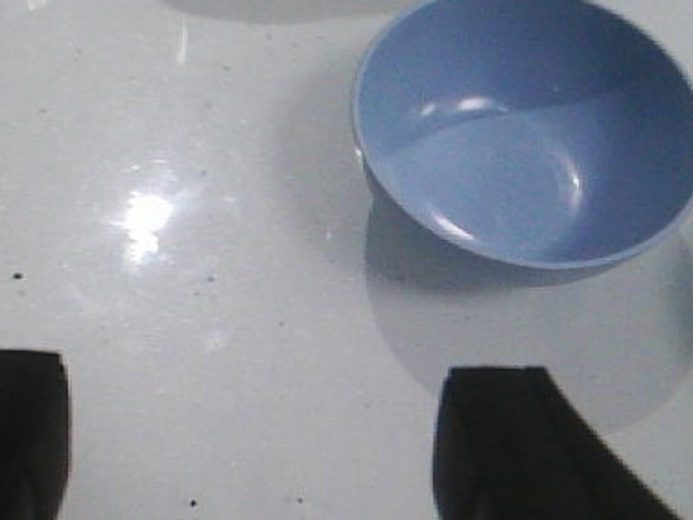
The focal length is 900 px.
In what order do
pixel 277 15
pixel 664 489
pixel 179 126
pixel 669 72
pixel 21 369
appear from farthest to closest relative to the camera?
1. pixel 277 15
2. pixel 179 126
3. pixel 669 72
4. pixel 664 489
5. pixel 21 369

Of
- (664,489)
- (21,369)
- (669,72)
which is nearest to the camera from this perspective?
(21,369)

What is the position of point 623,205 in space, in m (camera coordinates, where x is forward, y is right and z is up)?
(0.370, 0.109, 0.022)

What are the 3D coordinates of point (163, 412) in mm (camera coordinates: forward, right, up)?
(339, -69, -57)

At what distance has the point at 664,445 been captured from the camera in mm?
352

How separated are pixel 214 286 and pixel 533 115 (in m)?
0.16

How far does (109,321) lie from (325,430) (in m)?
0.09

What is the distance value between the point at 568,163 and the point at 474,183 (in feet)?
0.14

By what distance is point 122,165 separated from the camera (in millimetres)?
387

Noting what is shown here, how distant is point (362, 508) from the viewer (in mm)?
330

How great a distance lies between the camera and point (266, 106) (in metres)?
0.41

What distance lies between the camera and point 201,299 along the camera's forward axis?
0.36m

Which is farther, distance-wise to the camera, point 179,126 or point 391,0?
point 391,0

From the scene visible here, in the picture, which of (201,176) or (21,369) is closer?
(21,369)

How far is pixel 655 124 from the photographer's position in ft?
1.22

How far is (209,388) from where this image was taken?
345 millimetres

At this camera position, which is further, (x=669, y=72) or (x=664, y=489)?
(x=669, y=72)

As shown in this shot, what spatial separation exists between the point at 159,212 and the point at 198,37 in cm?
9.9

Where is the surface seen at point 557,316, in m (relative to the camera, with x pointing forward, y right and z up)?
(0.374, 0.084, -0.022)

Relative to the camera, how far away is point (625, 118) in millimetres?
385

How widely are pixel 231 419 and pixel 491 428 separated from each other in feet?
0.82

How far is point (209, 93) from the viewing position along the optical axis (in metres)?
0.41

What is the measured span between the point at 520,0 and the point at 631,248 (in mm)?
124
